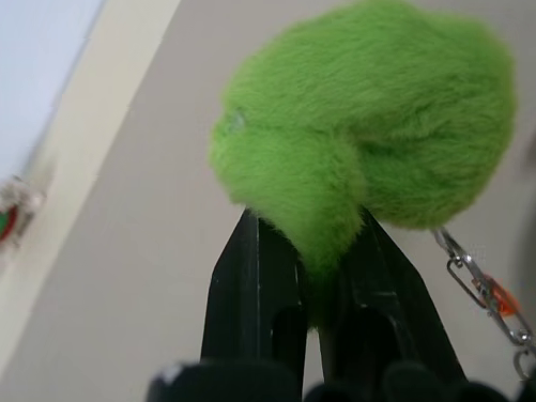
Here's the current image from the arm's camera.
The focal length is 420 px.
[INFO] the fluffy green pom-pom grasp width: 5.4 cm
[INFO] the fluffy green pom-pom depth estimate: 6.9 cm
[INFO] the fluffy green pom-pom / the small metal clasp distance: 9.3 cm
[INFO] the small metal clasp depth estimate: 12.8 cm
